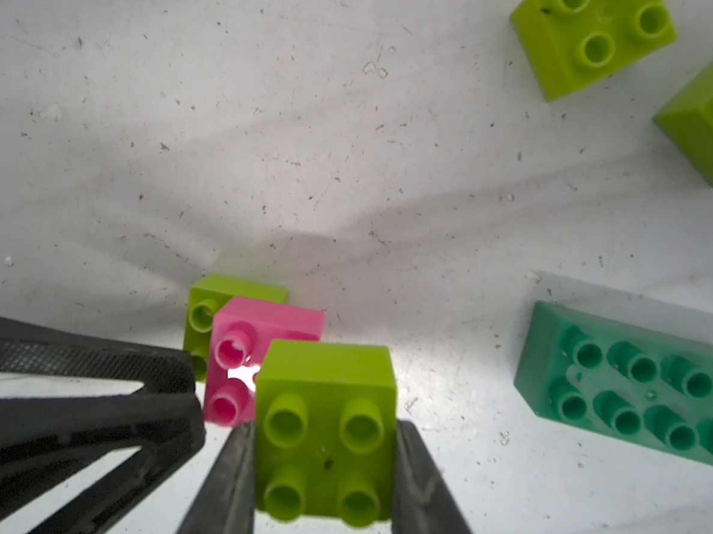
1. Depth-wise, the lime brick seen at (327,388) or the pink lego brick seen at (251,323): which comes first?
The lime brick is nearer the lens.
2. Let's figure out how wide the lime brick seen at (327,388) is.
Maybe 30 millimeters.
